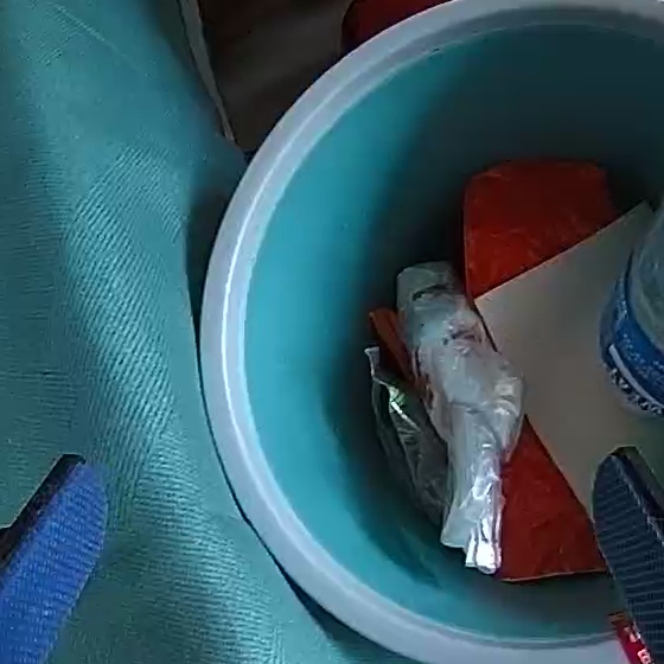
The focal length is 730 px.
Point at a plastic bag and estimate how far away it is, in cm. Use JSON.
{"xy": [476, 398], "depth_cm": 27.6}
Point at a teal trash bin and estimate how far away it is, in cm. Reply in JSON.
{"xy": [574, 72], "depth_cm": 27.5}
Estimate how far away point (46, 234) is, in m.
0.24
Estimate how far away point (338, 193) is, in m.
0.31
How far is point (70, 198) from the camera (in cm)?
23.9
